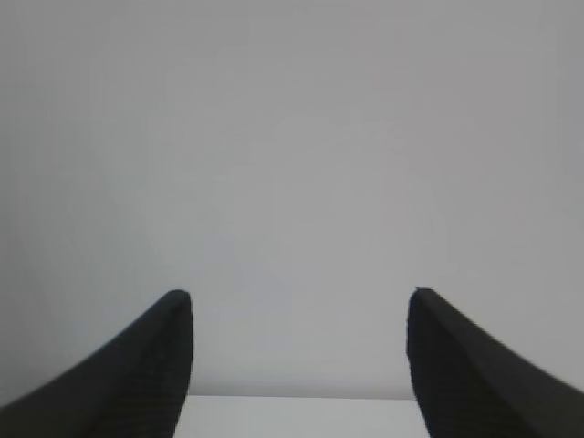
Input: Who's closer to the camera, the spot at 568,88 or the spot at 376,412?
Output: the spot at 568,88
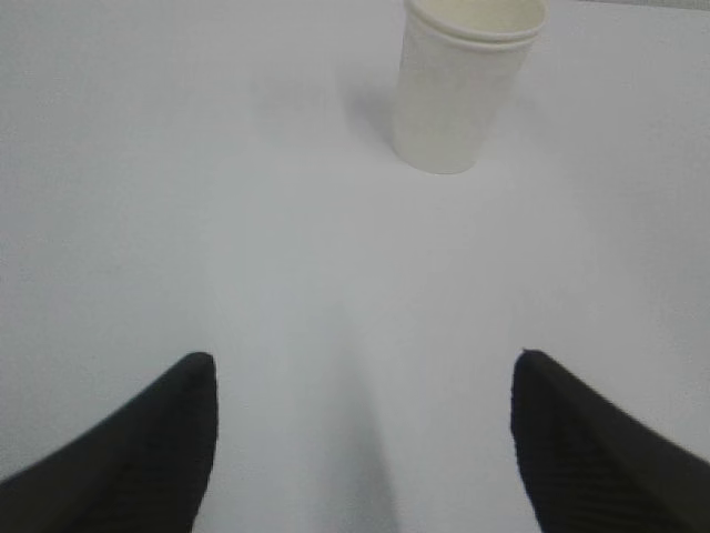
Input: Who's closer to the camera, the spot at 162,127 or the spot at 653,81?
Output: the spot at 162,127
